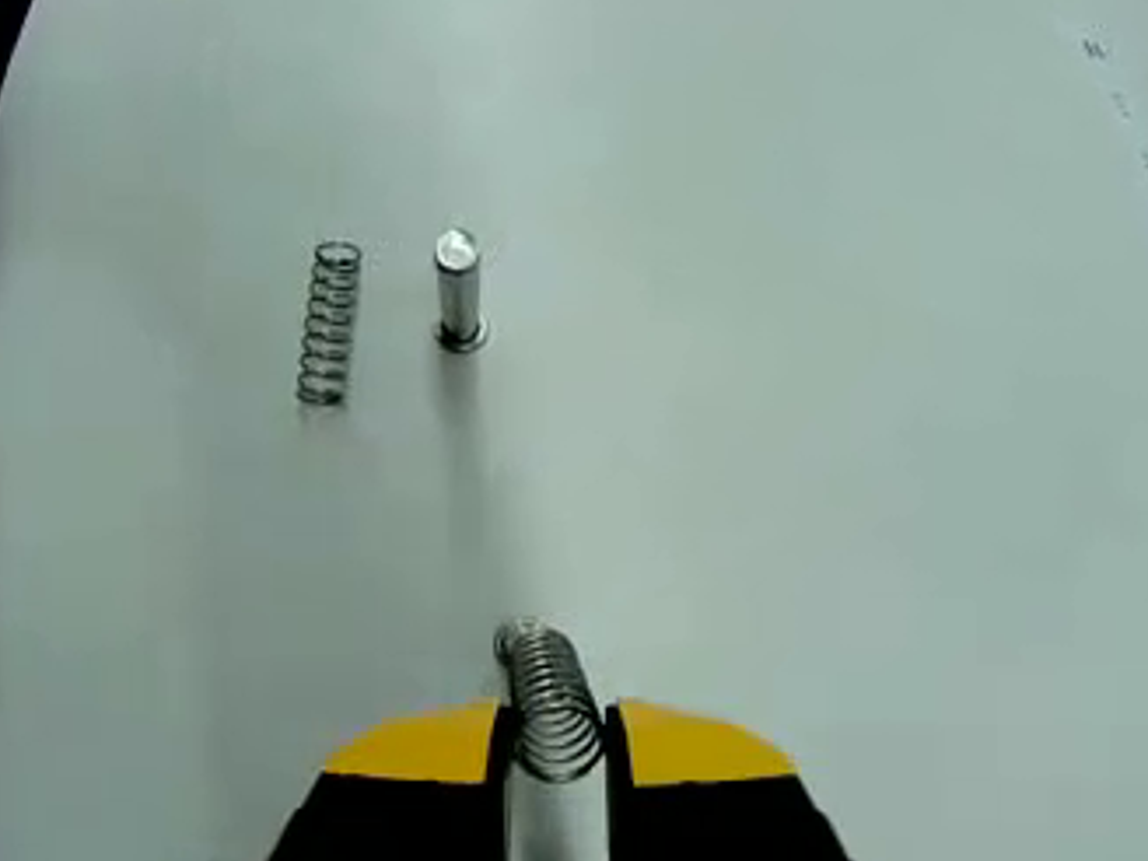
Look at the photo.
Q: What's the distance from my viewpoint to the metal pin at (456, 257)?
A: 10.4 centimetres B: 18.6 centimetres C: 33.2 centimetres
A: B
